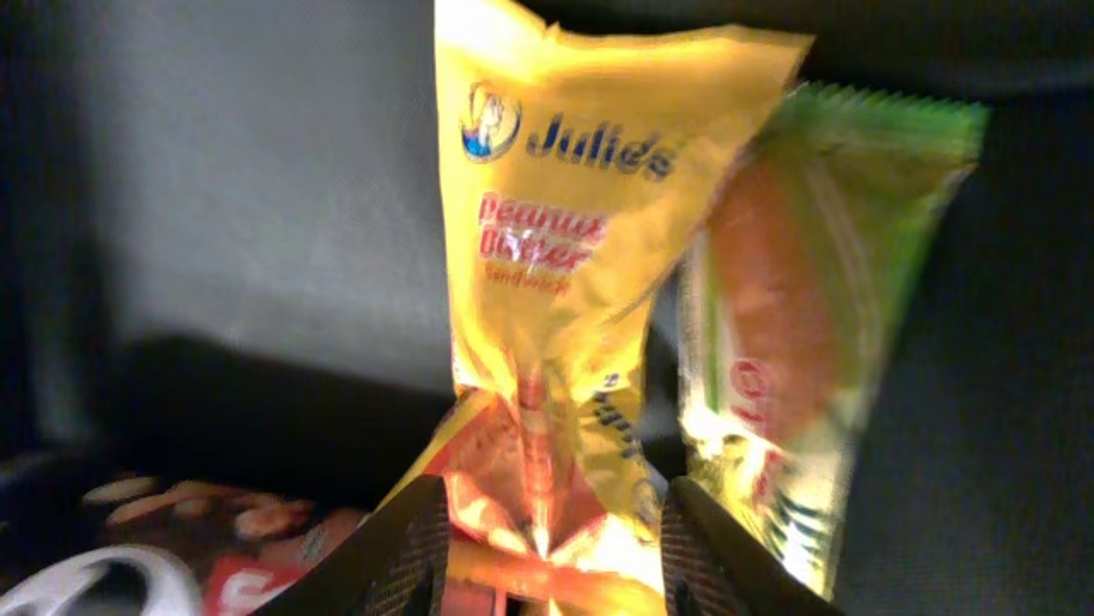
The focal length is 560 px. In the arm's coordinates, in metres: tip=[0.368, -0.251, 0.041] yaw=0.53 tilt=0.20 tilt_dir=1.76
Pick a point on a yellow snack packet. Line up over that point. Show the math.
Yellow snack packet: at (599, 125)
Where the gripper would land: (545, 503)
Gap right in the picture ≈ 0.009 m
Gap up in the picture ≈ 0.063 m
Picture right, in the arm's axes = (cos(yaw), sin(yaw)) = (cos(0.53), sin(0.53)) = (0.863, 0.506)
Picture up, in the arm's axes = (-sin(yaw), cos(yaw)) = (-0.506, 0.863)
Move = gap right × picture right + gap up × picture up = 0.009 × (0.863, 0.506) + 0.063 × (-0.506, 0.863) = (-0.024, 0.059) m
New position = tip + move = (0.368, -0.251) + (-0.024, 0.059) = (0.344, -0.192) m
Length of the move = √((-0.024)² + 0.059²) = 0.064 m
Already lined up (within 0.02 m)? 0.064 ≥ 0.02, so no
